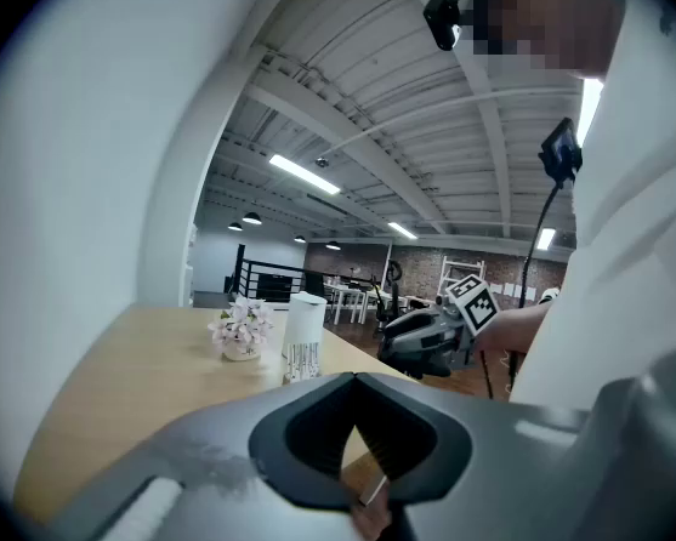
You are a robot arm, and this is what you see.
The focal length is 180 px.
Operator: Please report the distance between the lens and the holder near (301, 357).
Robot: 446mm.
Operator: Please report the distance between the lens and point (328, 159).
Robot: 2877mm.
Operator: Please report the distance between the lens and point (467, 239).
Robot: 4022mm.
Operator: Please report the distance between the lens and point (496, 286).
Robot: 3382mm.
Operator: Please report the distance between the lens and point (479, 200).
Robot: 2829mm.
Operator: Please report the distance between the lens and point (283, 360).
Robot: 566mm.
